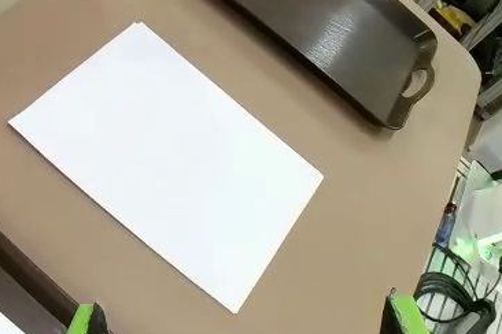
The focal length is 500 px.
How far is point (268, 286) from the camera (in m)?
0.504
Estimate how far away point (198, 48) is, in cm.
61.2
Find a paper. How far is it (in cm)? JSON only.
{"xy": [137, 126], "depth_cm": 52.7}
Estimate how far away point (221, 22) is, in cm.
64.9
